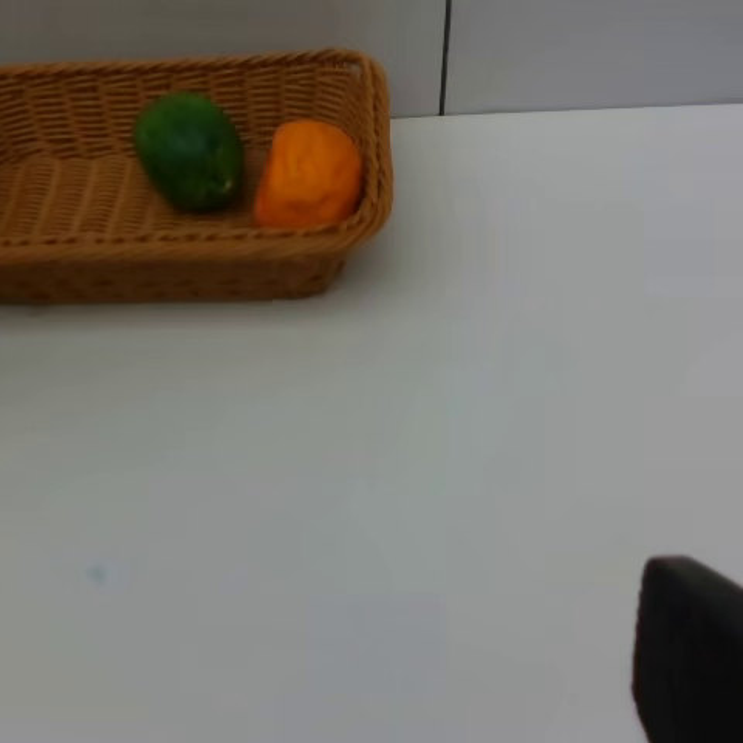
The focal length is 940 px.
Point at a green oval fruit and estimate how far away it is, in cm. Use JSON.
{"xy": [191, 150], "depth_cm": 59.9}
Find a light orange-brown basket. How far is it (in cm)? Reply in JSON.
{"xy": [16, 194], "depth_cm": 66.6}
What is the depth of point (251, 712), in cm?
40.4
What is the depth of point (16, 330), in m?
0.57
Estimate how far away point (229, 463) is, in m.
0.49
